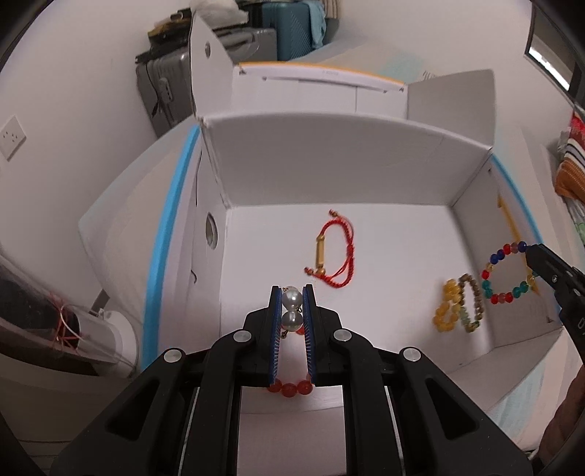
**Question:** The spot at (447, 312) is how far from the spot at (226, 227)? I need it in millimeters.
**Answer:** Around 270mm, point to point.

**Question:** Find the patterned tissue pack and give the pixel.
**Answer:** I can't tell, because I don't see any patterned tissue pack.

**Question:** Locate an open white box and estimate the distance from the camera (millimeters).
**Answer:** (329, 165), 214mm

